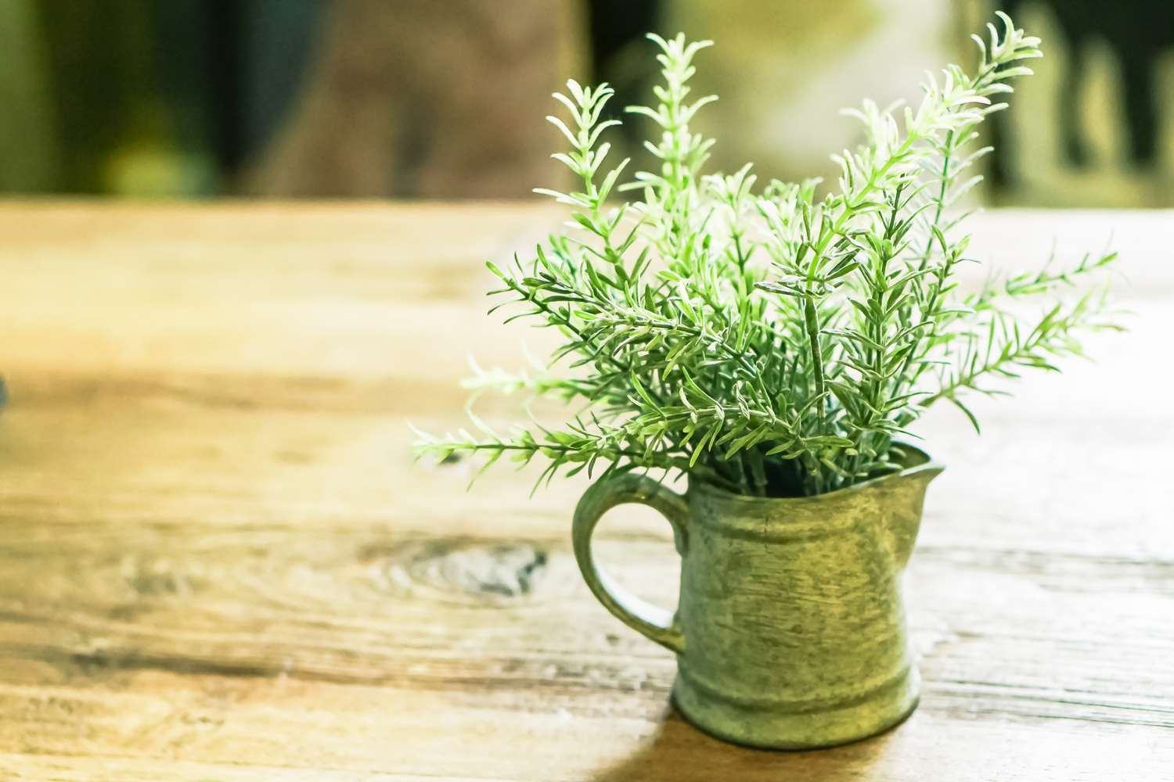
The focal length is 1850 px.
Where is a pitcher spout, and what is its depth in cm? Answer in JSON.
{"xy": [906, 502], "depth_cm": 57.5}
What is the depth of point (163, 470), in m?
0.835
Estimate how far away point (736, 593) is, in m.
0.573
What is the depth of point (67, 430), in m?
0.892
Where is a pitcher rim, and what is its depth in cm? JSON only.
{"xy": [826, 496], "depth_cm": 55.9}
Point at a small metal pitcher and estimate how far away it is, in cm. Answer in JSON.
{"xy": [779, 604], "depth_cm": 56.9}
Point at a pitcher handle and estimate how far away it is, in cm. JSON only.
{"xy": [601, 580], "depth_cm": 59.9}
